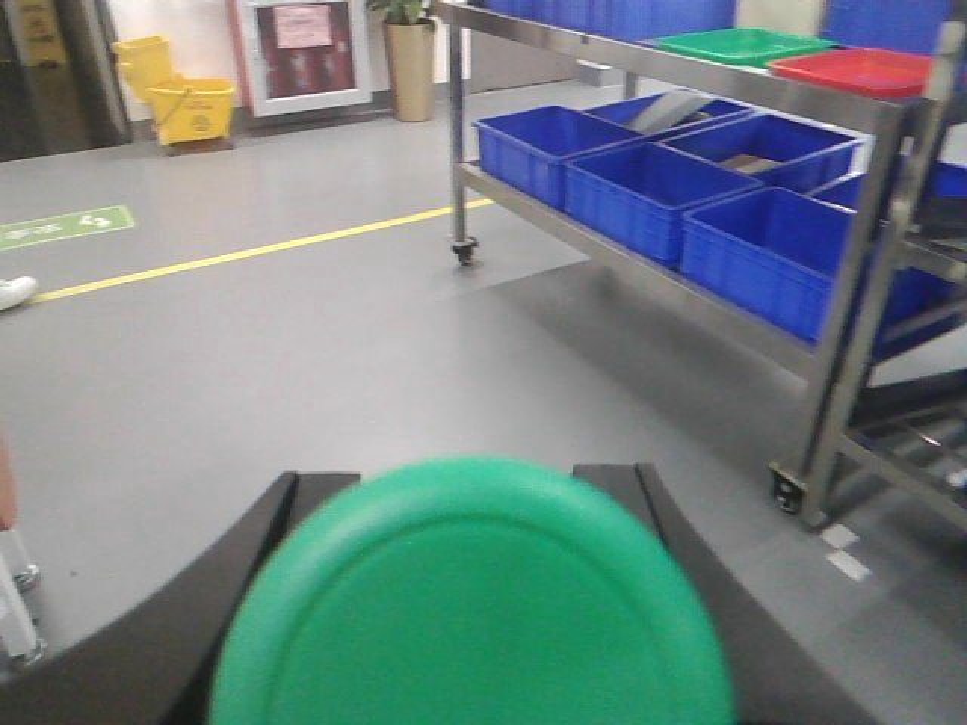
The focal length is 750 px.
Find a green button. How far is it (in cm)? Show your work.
Pixel: (472, 604)
Endpoints: (250, 590), (692, 590)
Span in the image = 692 − 250 = 442 px
Actual span ≈ 4.5 cm
Distance from the camera = focal length × actual span / span in the image = 750 × 4.5 / 442 = 7.6 cm
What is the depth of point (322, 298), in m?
2.475
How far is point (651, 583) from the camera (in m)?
0.076
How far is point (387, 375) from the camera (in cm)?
208.6
